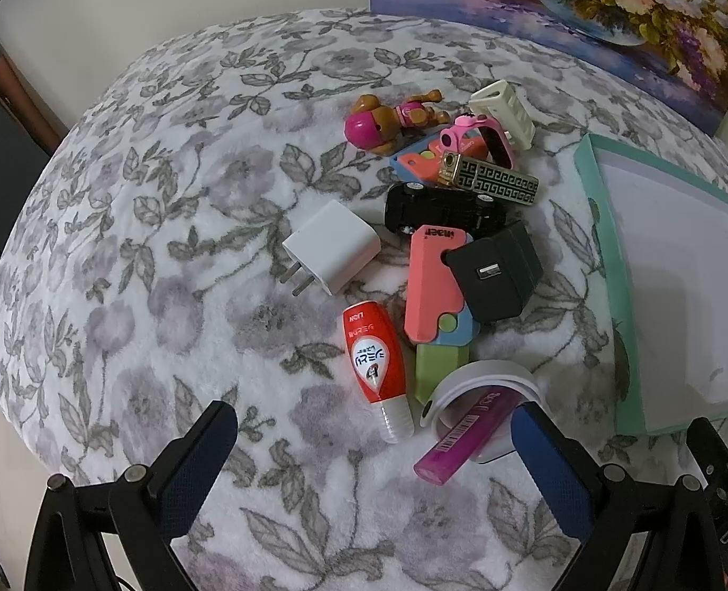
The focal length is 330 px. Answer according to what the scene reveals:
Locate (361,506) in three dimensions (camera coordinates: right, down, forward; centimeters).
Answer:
(-0.2, 11.5, 15.1)

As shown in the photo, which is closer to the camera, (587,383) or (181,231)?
(587,383)

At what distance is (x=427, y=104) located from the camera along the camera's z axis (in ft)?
0.817

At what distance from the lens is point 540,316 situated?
180mm

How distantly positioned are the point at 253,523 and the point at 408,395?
12.3 centimetres

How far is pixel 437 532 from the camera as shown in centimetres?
14.2

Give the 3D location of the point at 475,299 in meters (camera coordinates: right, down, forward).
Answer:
(0.058, 0.002, 0.161)

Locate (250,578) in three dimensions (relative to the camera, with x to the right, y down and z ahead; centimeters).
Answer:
(-7.3, 17.5, 13.6)

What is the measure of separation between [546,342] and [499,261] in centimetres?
7.1

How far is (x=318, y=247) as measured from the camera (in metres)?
0.179

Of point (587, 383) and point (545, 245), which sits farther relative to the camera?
point (545, 245)

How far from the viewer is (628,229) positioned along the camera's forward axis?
0.192m

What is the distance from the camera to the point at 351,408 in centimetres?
17.2

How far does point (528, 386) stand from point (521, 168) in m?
0.175

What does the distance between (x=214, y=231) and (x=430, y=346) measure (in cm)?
17.2

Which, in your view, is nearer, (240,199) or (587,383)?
(587,383)

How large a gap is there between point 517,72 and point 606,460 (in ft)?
1.219

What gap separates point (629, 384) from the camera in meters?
0.140

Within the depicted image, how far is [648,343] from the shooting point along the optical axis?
163mm

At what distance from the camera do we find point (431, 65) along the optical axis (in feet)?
0.899

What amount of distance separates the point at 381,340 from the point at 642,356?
18.5 cm
